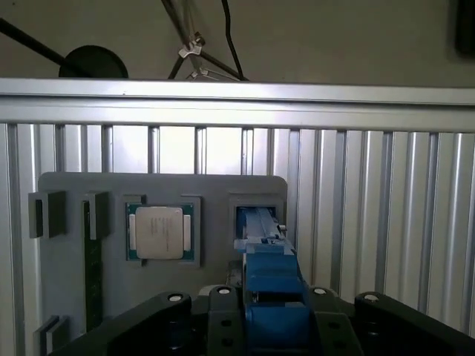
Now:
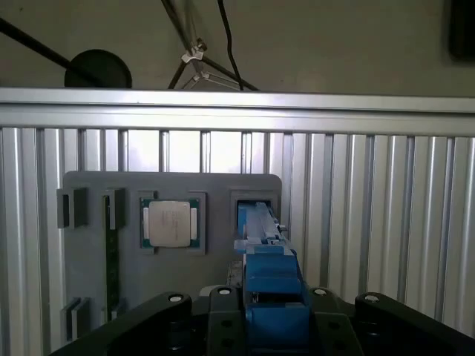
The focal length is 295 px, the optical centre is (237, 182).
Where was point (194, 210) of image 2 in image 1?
[188, 217]
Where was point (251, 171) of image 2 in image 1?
[252, 173]
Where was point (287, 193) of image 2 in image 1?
[294, 197]
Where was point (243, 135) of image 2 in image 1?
[244, 131]
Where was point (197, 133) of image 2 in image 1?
[192, 129]
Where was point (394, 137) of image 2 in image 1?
[415, 134]
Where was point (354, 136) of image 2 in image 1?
[369, 132]
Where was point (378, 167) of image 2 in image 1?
[397, 168]
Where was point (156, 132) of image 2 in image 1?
[145, 128]
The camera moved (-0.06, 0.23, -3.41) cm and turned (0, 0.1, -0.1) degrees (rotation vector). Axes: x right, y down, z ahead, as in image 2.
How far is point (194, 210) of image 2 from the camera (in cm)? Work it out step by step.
In image 1: (188, 217)
Lens distortion: small
Without the rotation = (188, 217) rotated by (0, -0.1, 0.1) degrees = (187, 217)
Shift in x = 187 - 194 = -7 px, too small to triangulate
Depth ≈ 26.4 cm
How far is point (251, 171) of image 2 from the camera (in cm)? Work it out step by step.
In image 1: (252, 173)
Lens distortion: small
Without the rotation = (252, 173) rotated by (0, -0.1, 0.1) degrees = (251, 173)
Shift in y = 173 - 171 = 2 px, too small to triangulate
Depth ≈ 28.6 cm
